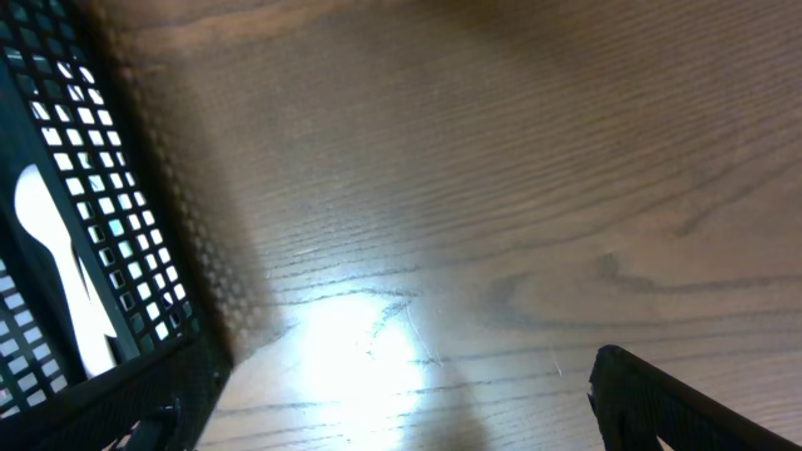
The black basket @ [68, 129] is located 8.2 in from the end effector's fingertips.
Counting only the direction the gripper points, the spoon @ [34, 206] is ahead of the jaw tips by 6.4 in.
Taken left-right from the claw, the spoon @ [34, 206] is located 9.1 in to the left.
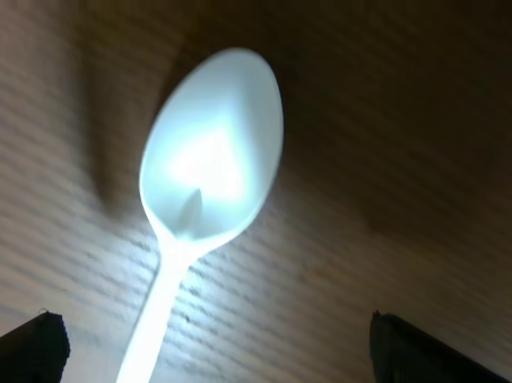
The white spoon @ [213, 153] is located 2.0 in from the end effector's fingertips.
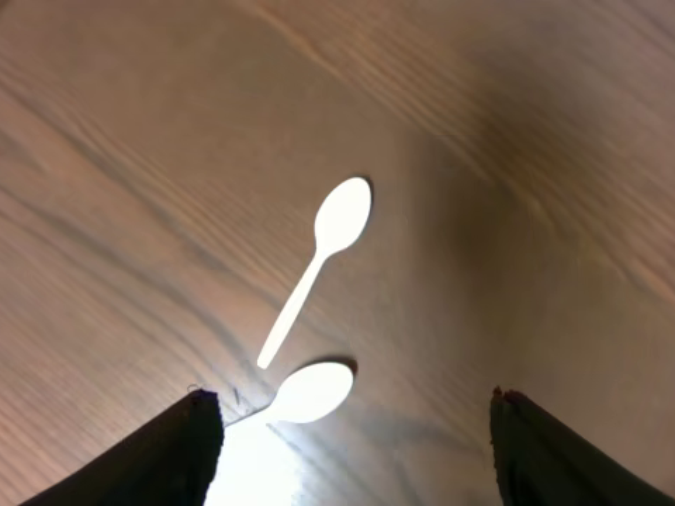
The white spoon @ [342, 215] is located 11.3 in from the end effector's fingertips.
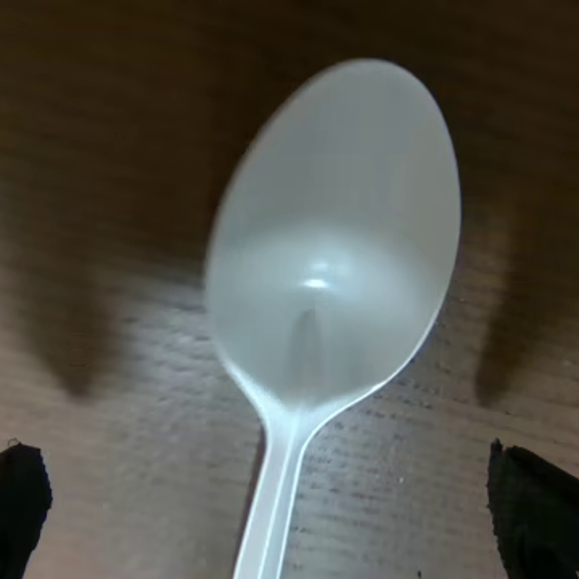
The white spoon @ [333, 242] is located 1.8 in from the end effector's fingertips.
